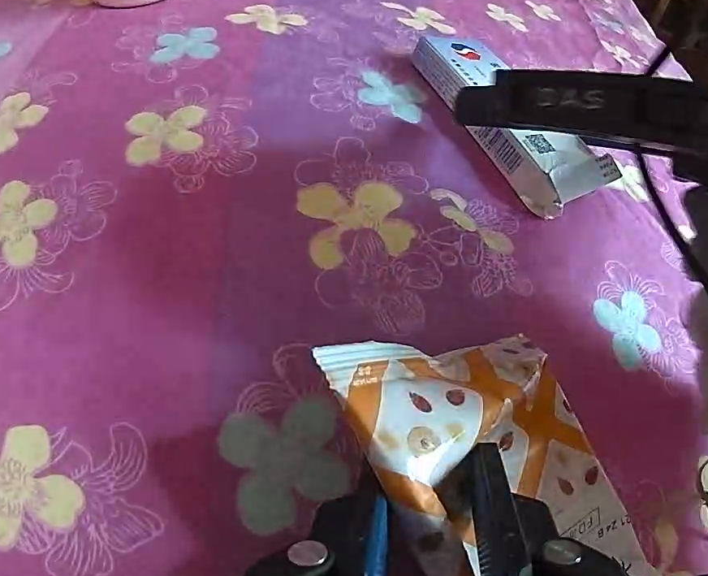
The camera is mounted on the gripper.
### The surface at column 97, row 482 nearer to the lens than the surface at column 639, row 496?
Yes.

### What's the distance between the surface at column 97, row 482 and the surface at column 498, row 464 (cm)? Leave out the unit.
10.5

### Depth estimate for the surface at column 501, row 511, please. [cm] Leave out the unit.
8.5

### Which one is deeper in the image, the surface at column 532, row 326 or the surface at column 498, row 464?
surface at column 532, row 326

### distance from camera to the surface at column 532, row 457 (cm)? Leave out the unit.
12.8

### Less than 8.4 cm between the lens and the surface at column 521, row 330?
No.

